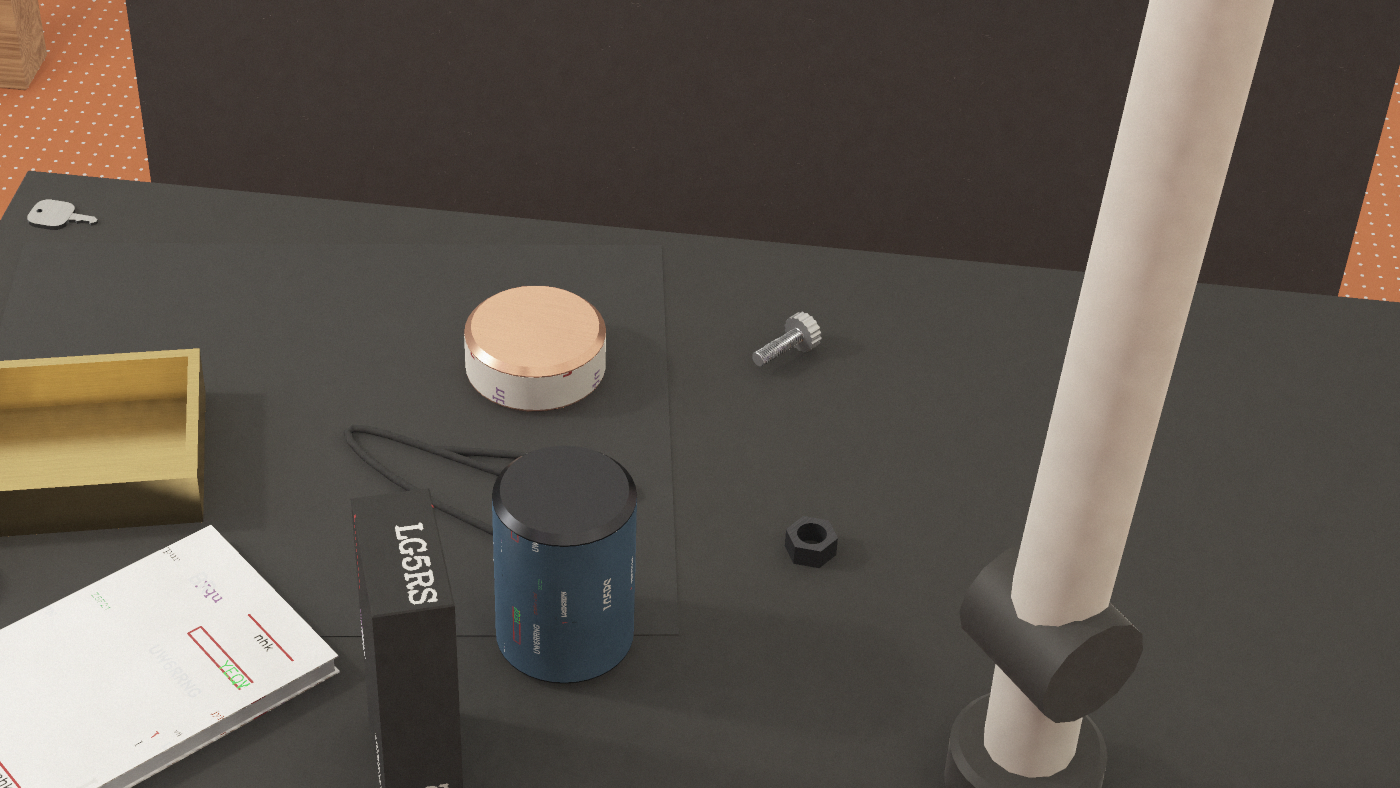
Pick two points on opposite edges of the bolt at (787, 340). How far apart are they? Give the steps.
Real span ≈ 4.6 cm
Edges: (754, 360), (816, 323)
Apparent span = √((816 − 754)² + (360 − 323)²) = 72 px
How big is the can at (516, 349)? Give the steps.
Real span ≈ 8.3 cm
Edges: (465, 349), (605, 349)
Apparent span = 605 − 465 = 140 px
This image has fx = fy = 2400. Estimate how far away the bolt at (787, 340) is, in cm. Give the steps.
Depth = focal length × real span / apparent span = 2400 × 4.6 / 72 = 153.3 cm
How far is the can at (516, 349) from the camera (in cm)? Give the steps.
Depth = focal length × real span / apparent span = 2400 × 8.3 / 140 = 142.3 cm
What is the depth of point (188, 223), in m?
1.561
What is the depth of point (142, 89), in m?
1.855
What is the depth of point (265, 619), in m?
1.278
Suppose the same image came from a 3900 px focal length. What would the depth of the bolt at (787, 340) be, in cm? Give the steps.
Depth = focal length × real span / apparent span = 3900 × 4.6 / 72 = 249.2 cm
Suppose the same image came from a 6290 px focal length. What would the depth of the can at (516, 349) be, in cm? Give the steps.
Depth = focal length × real span / apparent span = 6290 × 8.3 / 140 = 372.9 cm
